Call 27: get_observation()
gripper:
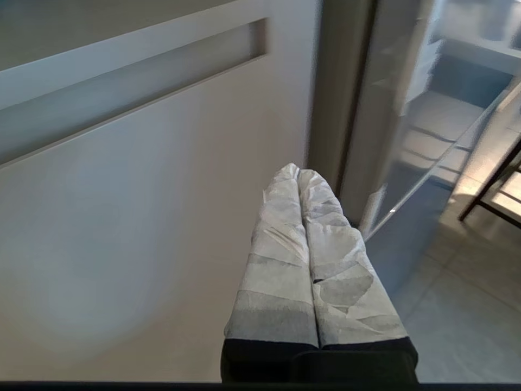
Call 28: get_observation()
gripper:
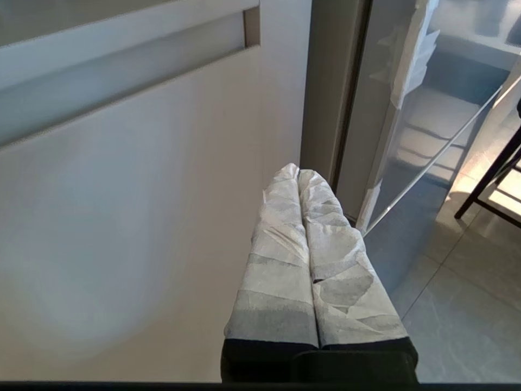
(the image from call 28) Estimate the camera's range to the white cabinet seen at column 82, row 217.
245 mm
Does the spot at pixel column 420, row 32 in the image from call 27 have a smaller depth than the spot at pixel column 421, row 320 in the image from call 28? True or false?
true
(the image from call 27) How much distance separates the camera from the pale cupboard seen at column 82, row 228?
253 mm
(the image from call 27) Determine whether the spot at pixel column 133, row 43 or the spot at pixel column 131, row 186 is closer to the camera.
the spot at pixel column 133, row 43
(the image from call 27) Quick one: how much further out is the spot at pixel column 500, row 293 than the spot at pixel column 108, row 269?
983 mm
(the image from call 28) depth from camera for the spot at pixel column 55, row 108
205 mm
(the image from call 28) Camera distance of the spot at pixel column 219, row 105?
285 mm
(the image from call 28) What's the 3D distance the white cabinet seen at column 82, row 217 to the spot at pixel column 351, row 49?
285 mm
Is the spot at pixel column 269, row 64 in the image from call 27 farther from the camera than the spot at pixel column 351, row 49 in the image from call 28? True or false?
false
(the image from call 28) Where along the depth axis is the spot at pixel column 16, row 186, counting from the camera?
203 mm
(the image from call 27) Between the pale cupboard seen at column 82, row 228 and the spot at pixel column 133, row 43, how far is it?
131 mm
